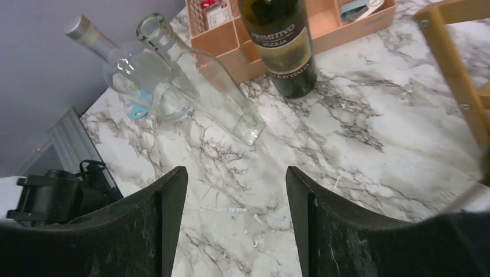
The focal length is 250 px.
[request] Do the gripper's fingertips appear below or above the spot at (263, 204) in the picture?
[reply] above
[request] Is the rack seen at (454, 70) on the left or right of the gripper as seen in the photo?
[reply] right
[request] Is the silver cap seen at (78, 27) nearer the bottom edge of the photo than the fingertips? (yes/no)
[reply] no
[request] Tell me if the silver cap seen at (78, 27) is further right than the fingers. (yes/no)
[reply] no
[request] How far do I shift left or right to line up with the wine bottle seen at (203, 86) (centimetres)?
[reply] 4.2 centimetres left
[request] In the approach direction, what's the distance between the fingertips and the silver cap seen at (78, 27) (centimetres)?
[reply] about 22.1 centimetres
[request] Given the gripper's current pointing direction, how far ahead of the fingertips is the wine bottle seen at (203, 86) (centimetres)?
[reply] about 14.1 centimetres
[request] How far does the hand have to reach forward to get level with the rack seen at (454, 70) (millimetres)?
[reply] about 131 millimetres
